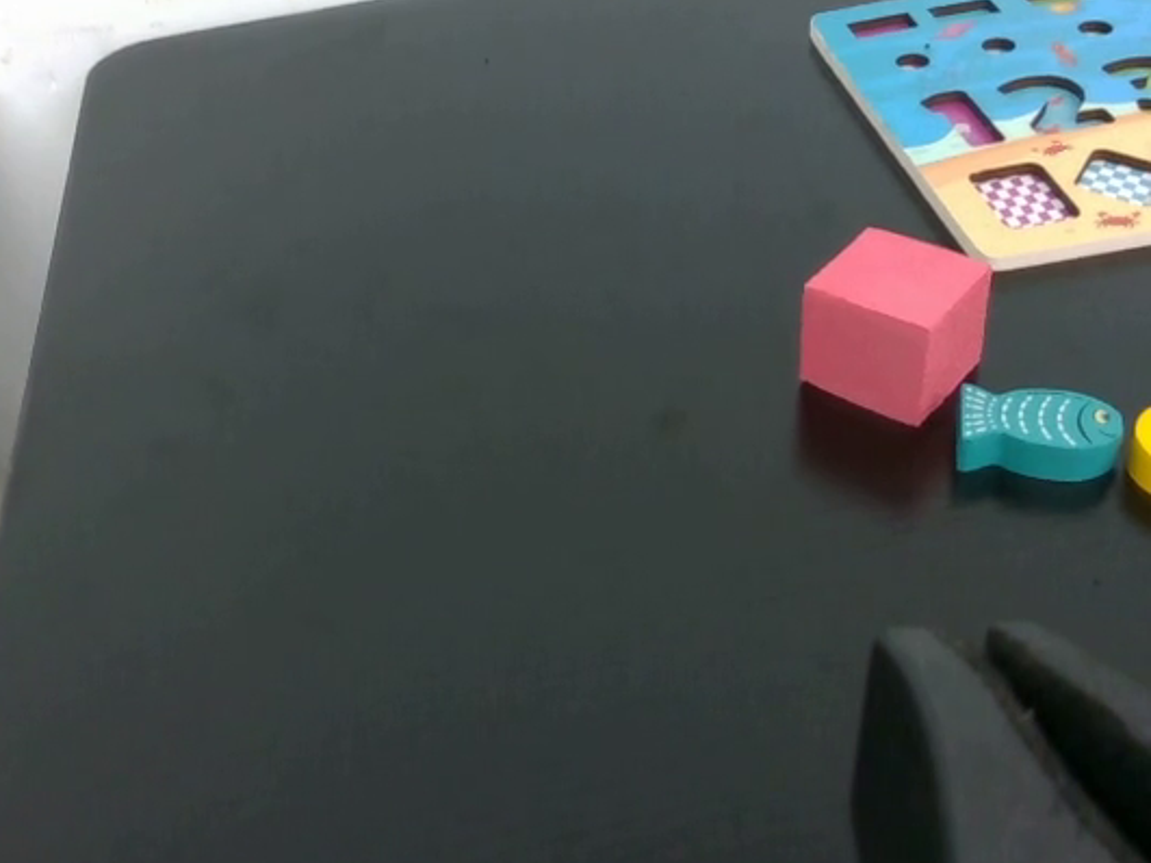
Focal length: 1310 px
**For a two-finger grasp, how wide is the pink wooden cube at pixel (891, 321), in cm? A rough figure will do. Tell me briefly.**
Just about 5 centimeters.

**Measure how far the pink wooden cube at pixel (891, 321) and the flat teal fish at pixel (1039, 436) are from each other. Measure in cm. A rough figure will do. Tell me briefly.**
They're about 4 centimeters apart.

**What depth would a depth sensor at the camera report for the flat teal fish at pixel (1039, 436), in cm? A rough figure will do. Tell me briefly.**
Roughly 30 centimeters.

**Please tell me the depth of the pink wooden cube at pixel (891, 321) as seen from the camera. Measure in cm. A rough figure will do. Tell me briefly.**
Roughly 31 centimeters.

